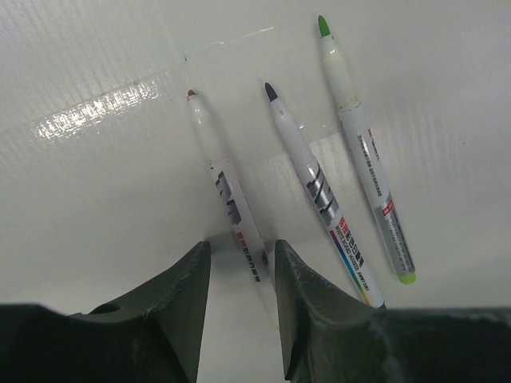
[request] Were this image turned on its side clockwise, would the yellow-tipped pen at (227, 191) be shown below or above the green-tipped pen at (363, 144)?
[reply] above
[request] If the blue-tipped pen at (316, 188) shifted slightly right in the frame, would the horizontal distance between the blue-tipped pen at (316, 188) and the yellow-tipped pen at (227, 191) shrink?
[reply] no
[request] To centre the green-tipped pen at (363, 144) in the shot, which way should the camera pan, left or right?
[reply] right
